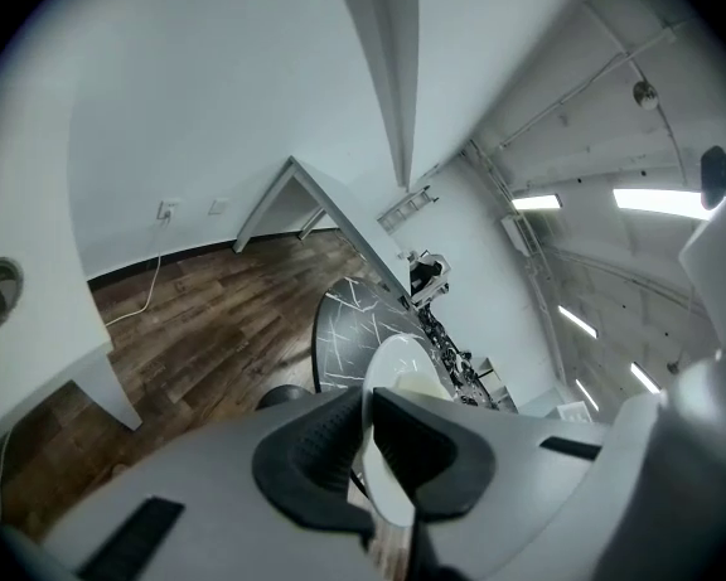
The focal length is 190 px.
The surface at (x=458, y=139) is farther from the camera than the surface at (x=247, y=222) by 1.19 metres.
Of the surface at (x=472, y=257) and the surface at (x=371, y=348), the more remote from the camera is the surface at (x=472, y=257).
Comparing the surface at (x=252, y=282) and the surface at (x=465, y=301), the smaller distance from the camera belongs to the surface at (x=252, y=282).
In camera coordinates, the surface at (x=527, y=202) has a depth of 2.34 metres.
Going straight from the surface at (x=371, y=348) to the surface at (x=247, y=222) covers 1.14 metres.
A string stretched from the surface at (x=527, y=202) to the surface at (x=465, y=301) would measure 2.74 metres.
